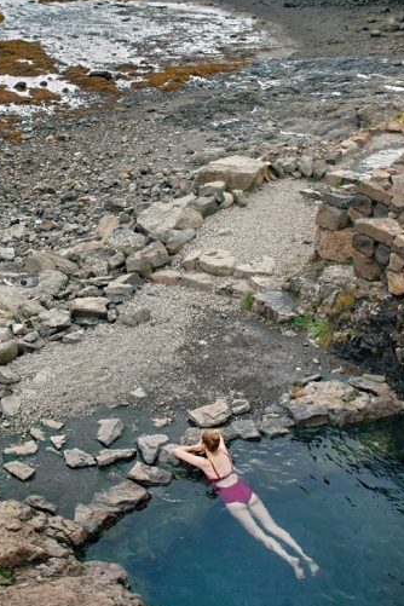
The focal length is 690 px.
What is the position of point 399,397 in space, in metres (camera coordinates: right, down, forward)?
(3.23, 1.51, 11.97)

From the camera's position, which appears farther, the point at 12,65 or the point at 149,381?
the point at 12,65

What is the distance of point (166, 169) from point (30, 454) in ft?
42.2

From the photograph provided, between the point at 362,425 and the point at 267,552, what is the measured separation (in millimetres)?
3119

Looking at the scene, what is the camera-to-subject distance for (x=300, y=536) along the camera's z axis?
9.47 metres

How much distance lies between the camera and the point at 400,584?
8945 millimetres

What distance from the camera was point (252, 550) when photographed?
9243 mm

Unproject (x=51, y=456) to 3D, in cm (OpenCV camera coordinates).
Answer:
(-229, 229, 1059)

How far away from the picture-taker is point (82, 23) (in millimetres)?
47864

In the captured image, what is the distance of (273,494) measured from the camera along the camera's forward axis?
10.1m

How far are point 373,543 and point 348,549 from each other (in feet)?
1.18

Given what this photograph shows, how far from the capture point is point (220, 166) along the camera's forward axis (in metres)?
18.9

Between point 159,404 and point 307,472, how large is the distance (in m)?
2.64

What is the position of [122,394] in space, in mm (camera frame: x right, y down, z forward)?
(-1354, 1525, 11833)

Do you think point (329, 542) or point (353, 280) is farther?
point (353, 280)

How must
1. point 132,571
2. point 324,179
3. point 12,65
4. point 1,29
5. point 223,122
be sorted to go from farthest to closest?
point 1,29 > point 12,65 > point 223,122 > point 324,179 > point 132,571

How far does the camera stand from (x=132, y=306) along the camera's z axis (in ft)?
46.4

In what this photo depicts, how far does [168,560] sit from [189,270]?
7.30m

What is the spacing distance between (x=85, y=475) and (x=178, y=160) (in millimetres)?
14281

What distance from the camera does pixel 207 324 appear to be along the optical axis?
13630 mm

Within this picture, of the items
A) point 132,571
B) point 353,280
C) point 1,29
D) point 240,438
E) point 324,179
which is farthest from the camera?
point 1,29

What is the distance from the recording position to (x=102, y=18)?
164ft
